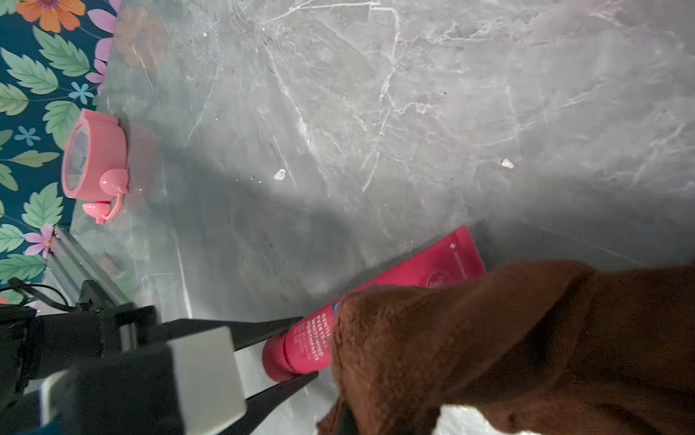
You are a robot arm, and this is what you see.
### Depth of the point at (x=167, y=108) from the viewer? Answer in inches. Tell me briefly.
The depth is 16.1 inches.

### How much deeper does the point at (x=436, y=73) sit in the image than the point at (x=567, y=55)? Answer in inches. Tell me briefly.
That's about 1.6 inches.

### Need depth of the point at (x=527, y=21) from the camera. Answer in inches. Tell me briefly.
Its depth is about 6.6 inches.

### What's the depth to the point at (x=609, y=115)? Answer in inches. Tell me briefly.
Around 5.6 inches.

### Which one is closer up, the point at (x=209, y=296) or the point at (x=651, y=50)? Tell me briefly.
The point at (x=651, y=50), by the look of it.

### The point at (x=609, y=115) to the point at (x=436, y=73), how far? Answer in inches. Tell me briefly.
Just about 3.6 inches.

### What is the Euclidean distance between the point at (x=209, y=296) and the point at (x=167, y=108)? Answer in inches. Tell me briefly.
Roughly 9.2 inches in a straight line.

